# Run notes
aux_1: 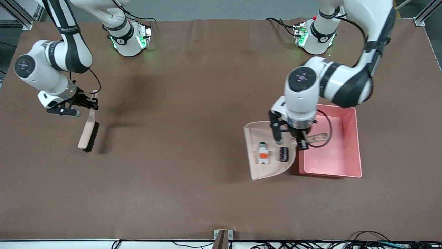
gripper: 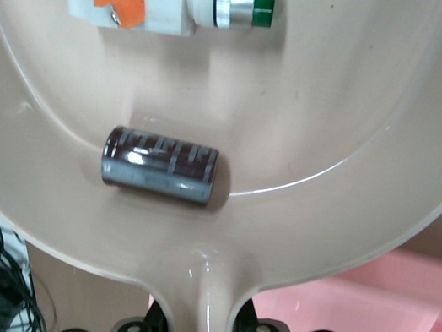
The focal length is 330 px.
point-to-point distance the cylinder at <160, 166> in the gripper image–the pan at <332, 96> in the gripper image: 8cm.
